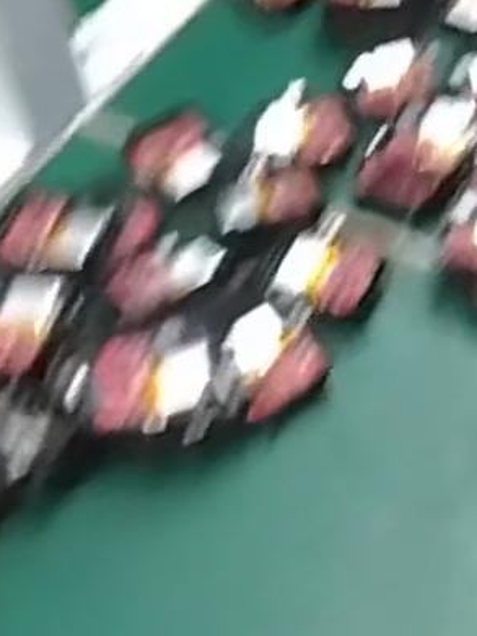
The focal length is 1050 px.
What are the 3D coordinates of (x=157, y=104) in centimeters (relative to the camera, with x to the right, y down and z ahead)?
(-3.5, -9.2, 45.5)

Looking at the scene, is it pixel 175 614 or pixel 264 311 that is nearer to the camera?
pixel 175 614

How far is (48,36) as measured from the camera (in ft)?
1.385

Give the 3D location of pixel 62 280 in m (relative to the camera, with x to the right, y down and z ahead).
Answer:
(-0.063, -0.014, 0.387)

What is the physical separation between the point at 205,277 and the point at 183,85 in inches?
4.85

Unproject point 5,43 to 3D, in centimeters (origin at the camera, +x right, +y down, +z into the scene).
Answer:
(-8.9, -10.6, 41.0)

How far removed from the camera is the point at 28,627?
32.7 cm

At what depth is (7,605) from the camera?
0.329 metres

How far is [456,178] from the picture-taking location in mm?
399

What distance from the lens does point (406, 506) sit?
35.2cm

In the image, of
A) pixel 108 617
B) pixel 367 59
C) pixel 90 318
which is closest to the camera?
pixel 108 617

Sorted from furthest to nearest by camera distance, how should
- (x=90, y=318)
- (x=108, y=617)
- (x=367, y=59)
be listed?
(x=367, y=59)
(x=90, y=318)
(x=108, y=617)

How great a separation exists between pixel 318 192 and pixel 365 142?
0.112 ft

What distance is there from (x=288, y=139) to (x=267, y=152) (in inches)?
0.43

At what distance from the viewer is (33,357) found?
0.365 meters

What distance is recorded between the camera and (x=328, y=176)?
42.0 cm

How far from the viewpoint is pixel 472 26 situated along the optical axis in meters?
0.470

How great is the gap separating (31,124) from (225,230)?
0.332 ft

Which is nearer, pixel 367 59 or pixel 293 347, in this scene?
pixel 293 347

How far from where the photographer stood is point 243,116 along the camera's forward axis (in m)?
0.444

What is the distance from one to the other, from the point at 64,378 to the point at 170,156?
0.378 feet

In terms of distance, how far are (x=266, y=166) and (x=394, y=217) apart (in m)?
0.058
